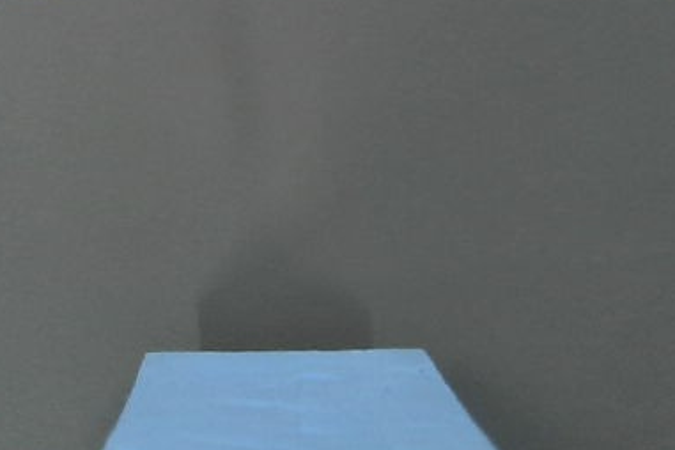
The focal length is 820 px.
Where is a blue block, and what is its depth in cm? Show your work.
Location: (225, 438)
Edge pixels: (110, 437), (486, 437)
Size in the image = 486 − 110 = 376 px
Actual size ≈ 5.8 cm
Distance = focal length × actual size / size in the image = 820 × 5.8 / 376 = 12.6 cm
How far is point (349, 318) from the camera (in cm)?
19.2
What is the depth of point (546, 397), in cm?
19.1
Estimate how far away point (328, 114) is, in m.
0.192
